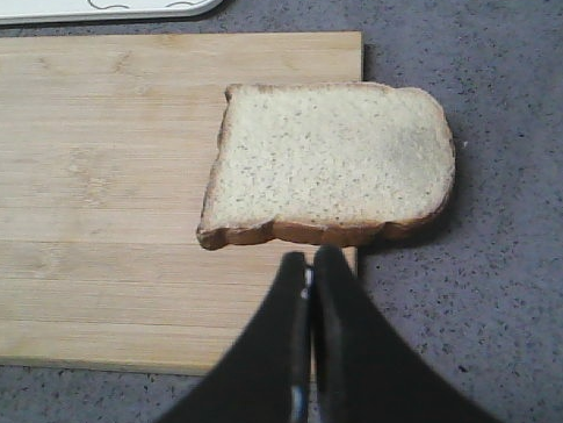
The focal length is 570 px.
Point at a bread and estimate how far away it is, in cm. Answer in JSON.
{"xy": [343, 164], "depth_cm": 32.1}
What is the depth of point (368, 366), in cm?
7.2
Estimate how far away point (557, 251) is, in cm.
30.9
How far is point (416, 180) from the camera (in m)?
0.31
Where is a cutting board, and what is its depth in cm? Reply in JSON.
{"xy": [74, 162], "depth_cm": 36.1}
